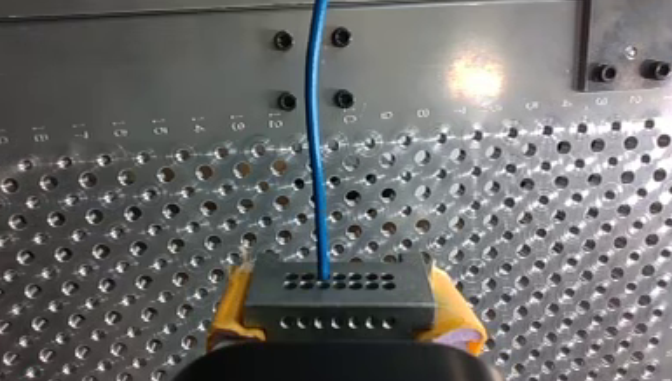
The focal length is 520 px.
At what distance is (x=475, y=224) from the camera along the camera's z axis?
0.31 m

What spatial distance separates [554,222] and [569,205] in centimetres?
1.3

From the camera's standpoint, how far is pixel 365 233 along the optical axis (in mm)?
300

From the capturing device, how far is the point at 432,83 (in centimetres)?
28.4

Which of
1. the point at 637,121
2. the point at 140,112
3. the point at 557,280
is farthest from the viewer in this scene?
the point at 557,280

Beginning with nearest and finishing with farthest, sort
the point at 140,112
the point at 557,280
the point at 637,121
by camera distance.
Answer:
the point at 140,112 → the point at 637,121 → the point at 557,280

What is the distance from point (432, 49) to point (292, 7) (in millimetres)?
75

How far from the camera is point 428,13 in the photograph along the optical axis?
0.28 meters

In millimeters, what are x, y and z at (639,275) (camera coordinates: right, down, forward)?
(187, 52, 324)

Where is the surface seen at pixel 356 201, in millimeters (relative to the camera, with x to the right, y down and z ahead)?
(12, 6, 297)

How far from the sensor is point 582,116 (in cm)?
29.7

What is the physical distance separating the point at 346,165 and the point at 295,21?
0.08m

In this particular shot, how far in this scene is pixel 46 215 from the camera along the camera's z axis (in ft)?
0.92

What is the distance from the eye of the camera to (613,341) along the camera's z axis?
334mm

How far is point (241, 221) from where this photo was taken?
29.2 cm

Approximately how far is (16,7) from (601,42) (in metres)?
0.29

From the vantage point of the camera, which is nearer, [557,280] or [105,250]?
[105,250]

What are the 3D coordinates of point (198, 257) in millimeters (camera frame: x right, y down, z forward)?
(-78, 38, 297)

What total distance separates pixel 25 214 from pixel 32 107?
57mm

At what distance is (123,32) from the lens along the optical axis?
0.26 metres

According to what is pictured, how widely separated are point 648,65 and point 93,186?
0.999ft

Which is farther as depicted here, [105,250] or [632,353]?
[632,353]

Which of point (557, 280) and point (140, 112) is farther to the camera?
point (557, 280)
